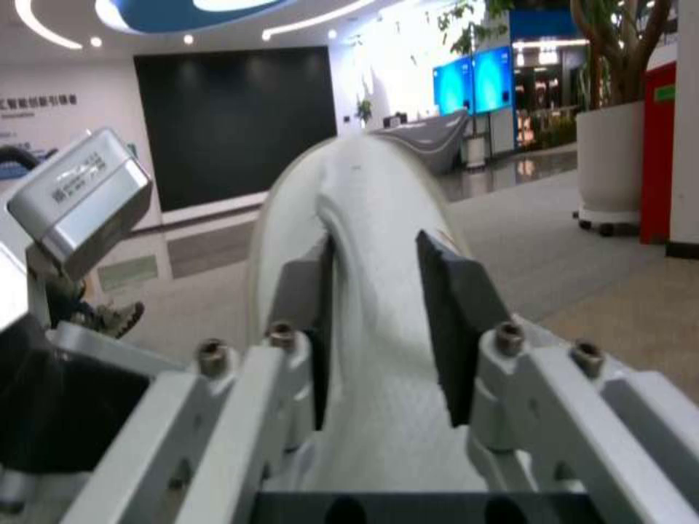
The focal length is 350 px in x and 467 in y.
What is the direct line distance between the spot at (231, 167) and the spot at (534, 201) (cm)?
437 centimetres
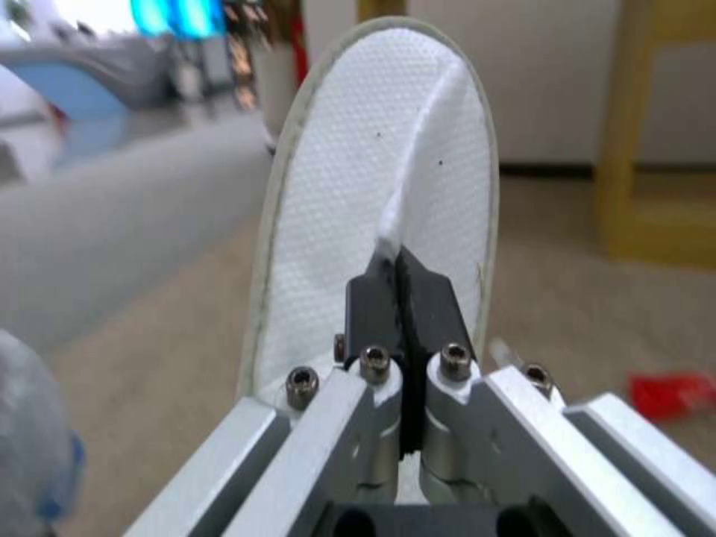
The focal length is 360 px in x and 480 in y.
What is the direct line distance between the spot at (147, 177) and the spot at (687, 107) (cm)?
274 centimetres
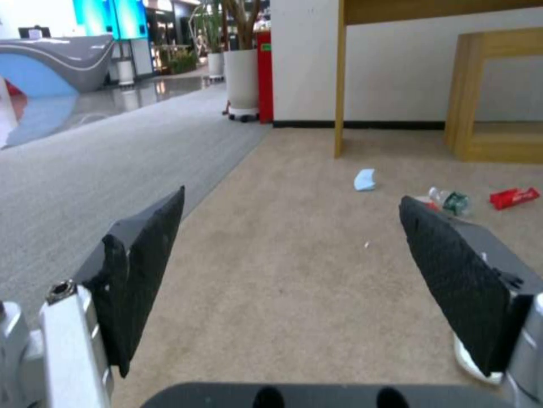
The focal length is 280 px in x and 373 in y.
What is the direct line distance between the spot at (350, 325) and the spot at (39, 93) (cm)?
669 centimetres
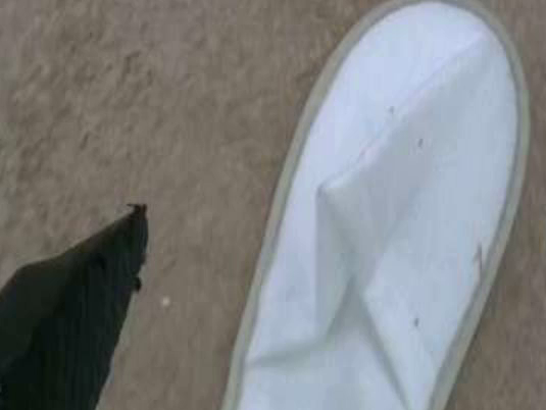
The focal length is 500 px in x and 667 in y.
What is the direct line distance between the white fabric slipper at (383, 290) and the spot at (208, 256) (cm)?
9 centimetres
